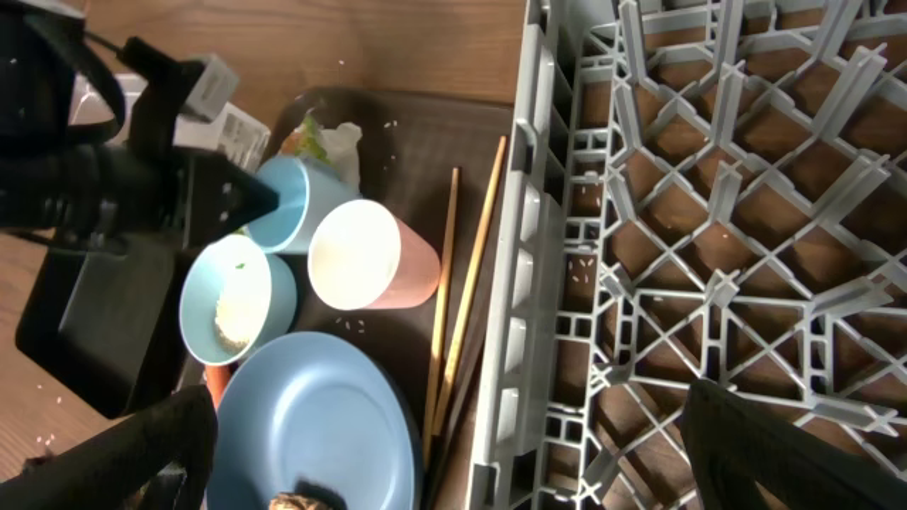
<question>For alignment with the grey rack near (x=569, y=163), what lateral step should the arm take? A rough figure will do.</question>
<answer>It comes to 3 inches to the right.</answer>
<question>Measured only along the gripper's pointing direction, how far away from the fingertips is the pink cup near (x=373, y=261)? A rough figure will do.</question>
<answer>About 8 inches, forward only.</answer>
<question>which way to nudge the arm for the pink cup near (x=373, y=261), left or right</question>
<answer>That's left.</answer>
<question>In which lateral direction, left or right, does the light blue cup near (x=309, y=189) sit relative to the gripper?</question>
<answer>Left, as far as I can tell.</answer>
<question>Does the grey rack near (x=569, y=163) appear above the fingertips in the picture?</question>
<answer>Yes.</answer>
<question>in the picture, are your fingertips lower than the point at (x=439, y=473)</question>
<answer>No.</answer>
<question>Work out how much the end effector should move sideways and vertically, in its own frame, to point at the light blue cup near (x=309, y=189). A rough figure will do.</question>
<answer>You'd move 4 inches to the left and 1 inch down.</answer>
